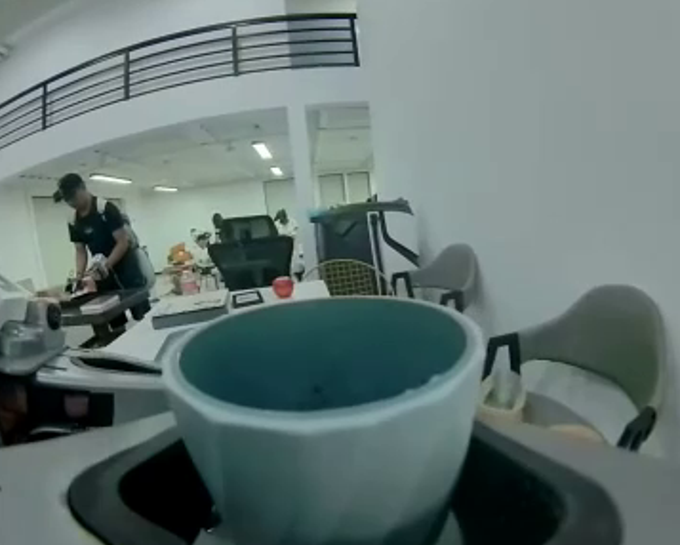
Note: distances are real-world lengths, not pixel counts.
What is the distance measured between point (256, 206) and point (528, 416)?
616.4cm

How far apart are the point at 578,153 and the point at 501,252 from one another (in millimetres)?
559

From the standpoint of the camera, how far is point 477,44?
107.3cm

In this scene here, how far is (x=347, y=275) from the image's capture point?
180.5 cm

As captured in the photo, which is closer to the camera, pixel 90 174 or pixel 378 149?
pixel 378 149

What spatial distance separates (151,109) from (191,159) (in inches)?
79.71

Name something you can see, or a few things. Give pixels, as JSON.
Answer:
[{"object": "person", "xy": [103, 244]}, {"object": "pale cup", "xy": [319, 416]}]

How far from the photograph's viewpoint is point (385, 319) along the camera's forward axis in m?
0.099

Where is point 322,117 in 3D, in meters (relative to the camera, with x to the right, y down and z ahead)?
(-0.231, -2.202, 3.789)

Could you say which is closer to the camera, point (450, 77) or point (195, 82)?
point (450, 77)

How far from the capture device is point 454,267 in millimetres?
1527

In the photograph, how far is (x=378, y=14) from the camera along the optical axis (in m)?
2.219

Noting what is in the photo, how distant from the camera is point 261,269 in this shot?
176.3 centimetres

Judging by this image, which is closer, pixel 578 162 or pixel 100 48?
pixel 578 162

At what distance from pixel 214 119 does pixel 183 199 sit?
3.497 metres

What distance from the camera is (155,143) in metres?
3.729

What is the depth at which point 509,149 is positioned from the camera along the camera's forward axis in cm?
105.1

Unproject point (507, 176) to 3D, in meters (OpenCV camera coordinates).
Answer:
(0.710, -0.408, 1.097)
